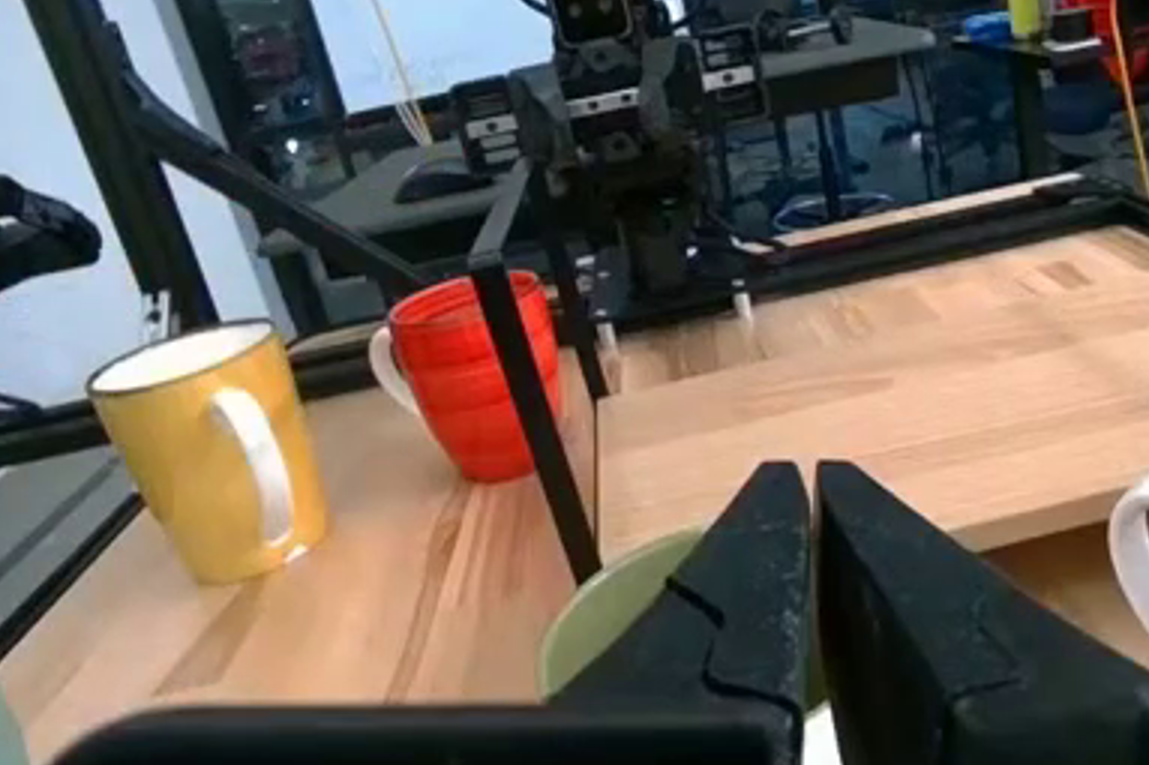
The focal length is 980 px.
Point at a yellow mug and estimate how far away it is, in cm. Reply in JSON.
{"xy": [199, 403], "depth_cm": 46.5}
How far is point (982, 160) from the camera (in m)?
3.497
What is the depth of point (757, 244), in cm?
82.3
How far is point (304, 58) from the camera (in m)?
3.228
